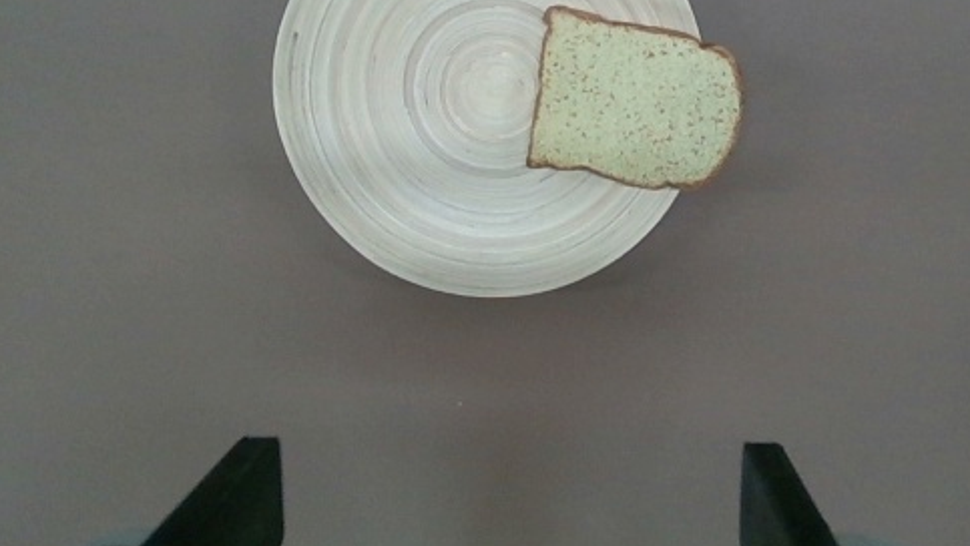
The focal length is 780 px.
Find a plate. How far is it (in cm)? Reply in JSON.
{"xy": [418, 95], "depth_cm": 56.8}
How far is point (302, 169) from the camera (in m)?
0.551
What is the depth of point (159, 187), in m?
0.593
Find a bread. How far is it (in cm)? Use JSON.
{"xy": [635, 99], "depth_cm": 53.2}
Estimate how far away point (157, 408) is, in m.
0.634
